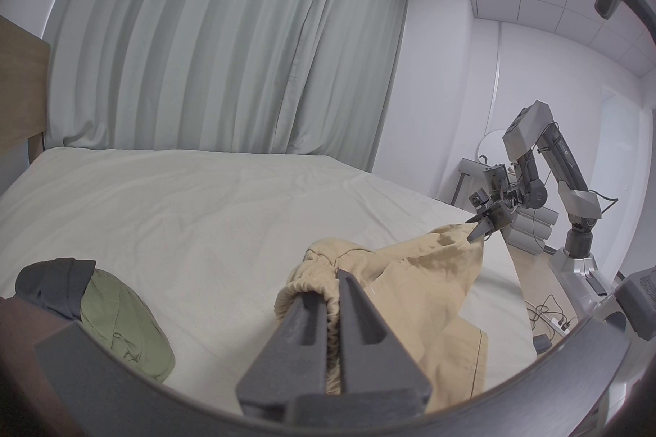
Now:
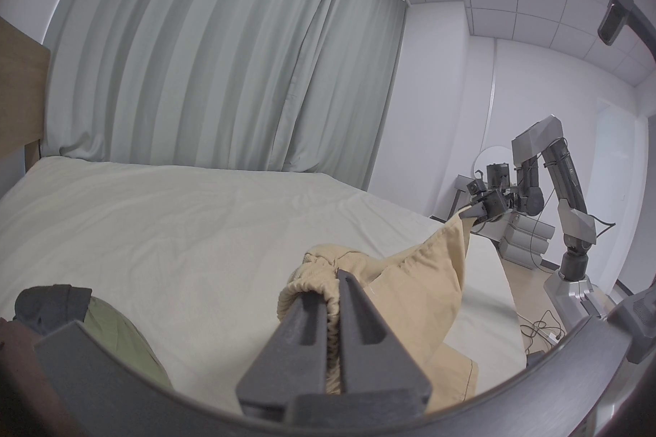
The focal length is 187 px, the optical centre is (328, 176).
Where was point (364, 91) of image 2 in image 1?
[366, 74]
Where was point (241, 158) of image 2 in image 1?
[245, 142]
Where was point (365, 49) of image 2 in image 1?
[366, 31]
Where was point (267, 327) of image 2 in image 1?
[273, 294]
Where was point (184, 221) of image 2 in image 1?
[189, 198]
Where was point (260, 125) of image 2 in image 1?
[263, 108]
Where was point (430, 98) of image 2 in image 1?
[434, 80]
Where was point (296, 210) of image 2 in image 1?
[301, 188]
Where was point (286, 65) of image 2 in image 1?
[287, 48]
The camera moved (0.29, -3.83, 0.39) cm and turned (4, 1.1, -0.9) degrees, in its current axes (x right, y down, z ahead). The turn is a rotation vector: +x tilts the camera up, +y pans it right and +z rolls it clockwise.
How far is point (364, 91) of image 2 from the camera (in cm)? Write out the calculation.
Match in image 1: (366, 74)
Lens distortion: too large to triangulate
Depth by eye ~ 178.6 cm
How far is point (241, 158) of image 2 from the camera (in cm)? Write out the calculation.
Match in image 1: (245, 142)
Lens distortion: small
Without the rotation = (245, 142) rotated by (-4, -1.1, 0.9) degrees = (242, 154)
Parallax in y = 154 - 158 = -4 px, too small to triangulate
Depth by eye ~ 117.7 cm
